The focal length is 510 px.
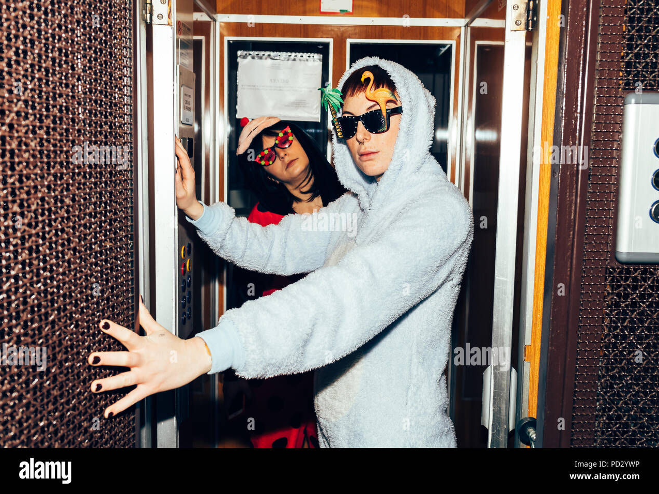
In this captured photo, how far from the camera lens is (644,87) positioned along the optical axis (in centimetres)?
108

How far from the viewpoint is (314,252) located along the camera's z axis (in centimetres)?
185

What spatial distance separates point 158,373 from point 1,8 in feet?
1.92

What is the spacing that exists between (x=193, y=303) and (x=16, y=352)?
0.92 m

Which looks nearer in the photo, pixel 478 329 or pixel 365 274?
pixel 365 274

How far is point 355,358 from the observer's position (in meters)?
1.42

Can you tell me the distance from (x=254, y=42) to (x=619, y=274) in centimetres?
195

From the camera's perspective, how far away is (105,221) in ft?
3.35

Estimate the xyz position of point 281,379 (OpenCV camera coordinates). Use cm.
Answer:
(-22, 61, 237)

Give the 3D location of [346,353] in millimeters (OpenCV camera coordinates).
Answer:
(35, 220, 1052)

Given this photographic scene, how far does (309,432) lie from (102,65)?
188cm

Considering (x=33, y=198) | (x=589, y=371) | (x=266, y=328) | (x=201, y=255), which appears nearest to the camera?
(x=33, y=198)

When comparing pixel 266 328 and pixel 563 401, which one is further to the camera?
pixel 563 401

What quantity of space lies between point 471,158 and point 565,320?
4.19 feet

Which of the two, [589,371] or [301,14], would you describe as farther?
[301,14]

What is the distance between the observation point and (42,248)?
0.80 m

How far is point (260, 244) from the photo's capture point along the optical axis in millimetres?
1774

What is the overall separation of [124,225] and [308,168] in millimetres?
1364

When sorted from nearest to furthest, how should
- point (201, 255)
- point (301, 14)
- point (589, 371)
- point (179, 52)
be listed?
point (589, 371) → point (179, 52) → point (201, 255) → point (301, 14)

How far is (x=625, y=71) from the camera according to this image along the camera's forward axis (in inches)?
42.6

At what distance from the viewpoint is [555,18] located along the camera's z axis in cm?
116

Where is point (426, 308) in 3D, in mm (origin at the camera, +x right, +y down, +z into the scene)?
(257, 163, 1352)

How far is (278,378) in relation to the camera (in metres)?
2.37
